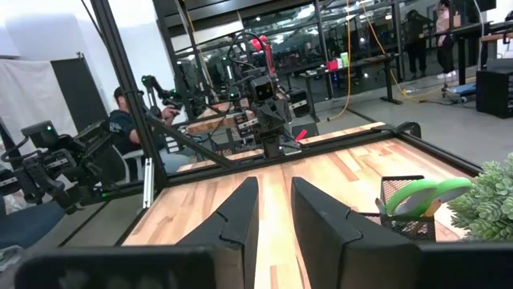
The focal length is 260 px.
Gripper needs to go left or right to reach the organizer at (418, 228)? right
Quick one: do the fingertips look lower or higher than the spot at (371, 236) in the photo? higher
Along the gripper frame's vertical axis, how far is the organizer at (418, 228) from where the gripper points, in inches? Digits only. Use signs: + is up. -5.1
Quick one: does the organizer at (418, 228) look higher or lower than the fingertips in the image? lower
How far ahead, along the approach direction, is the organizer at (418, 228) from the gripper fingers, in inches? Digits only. 5.4
